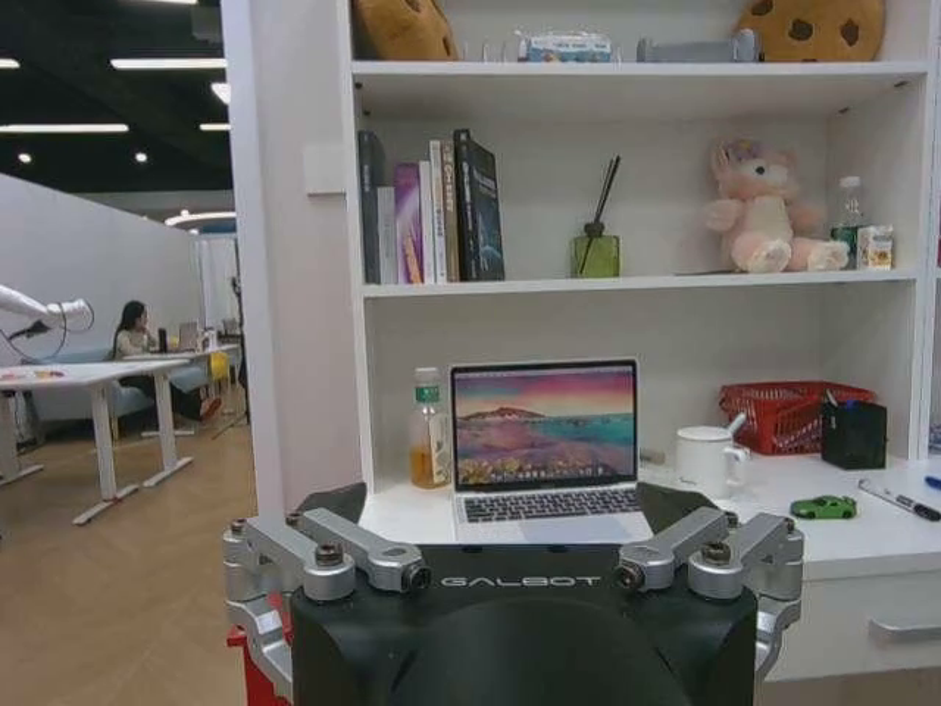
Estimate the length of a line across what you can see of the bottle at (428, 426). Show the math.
Real size ≈ 20.1 cm
Opposite edges: (427, 368), (431, 487)
Apparent size = √((431 − 427)² + (487 − 368)²) = 119 px
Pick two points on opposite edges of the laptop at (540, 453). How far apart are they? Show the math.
Real size ≈ 29.4 cm
Opposite edges: (455, 457), (637, 450)
Apparent size = √((637 − 455)² + (457 − 450)²) = 182 px
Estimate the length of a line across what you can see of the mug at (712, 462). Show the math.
Real size ≈ 9.7 cm
Opposite edges: (677, 462), (744, 462)
Apparent size = 744 − 677 = 67 px
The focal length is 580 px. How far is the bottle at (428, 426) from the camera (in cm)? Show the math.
Depth = focal length × real size / apparent size = 580 × 20.1 / 119 = 98.0 cm
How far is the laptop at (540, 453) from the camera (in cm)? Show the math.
Depth = focal length × real size / apparent size = 580 × 29.4 / 182 = 93.7 cm
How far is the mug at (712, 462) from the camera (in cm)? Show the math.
Depth = focal length × real size / apparent size = 580 × 9.7 / 67 = 84.0 cm
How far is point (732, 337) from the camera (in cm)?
123.3
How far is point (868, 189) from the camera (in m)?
1.101
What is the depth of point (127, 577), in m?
2.353
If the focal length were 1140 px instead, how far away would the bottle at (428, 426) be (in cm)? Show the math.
Depth = focal length × real size / apparent size = 1140 × 20.1 / 119 = 192.6 cm
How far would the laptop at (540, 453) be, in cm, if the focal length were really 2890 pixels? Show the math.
Depth = focal length × real size / apparent size = 2890 × 29.4 / 182 = 466.8 cm
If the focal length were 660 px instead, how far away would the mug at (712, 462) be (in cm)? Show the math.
Depth = focal length × real size / apparent size = 660 × 9.7 / 67 = 95.6 cm
